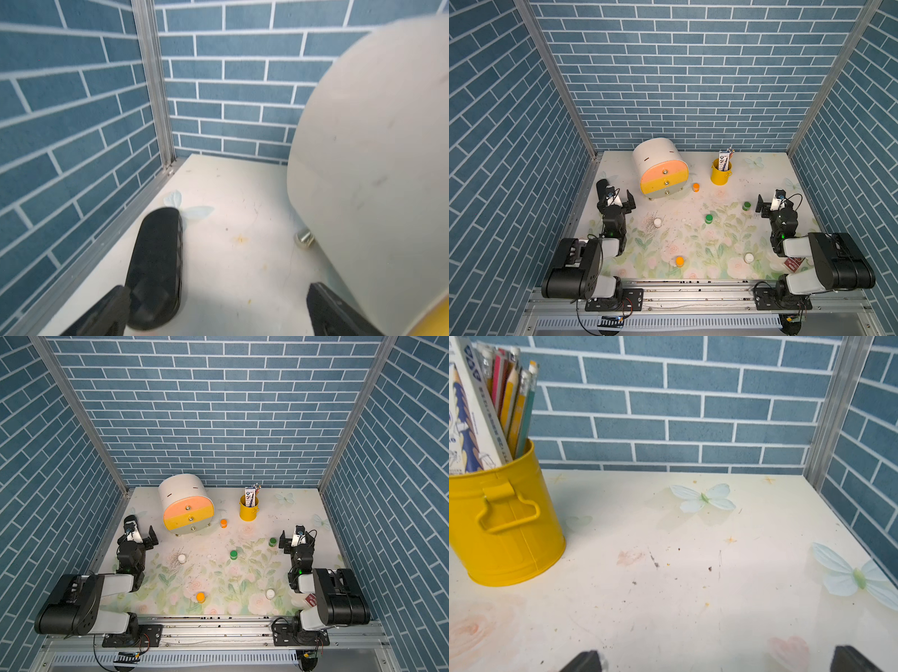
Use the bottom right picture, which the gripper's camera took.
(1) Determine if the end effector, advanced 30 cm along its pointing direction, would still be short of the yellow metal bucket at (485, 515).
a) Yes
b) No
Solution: b
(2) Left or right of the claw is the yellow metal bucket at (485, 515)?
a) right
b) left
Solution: b
